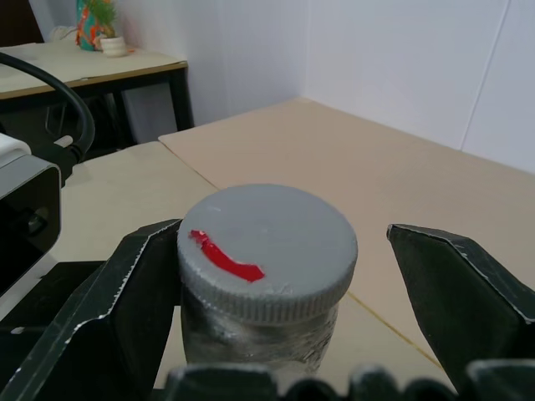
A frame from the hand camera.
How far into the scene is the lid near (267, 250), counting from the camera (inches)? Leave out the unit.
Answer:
3
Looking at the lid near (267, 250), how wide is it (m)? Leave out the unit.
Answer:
0.04
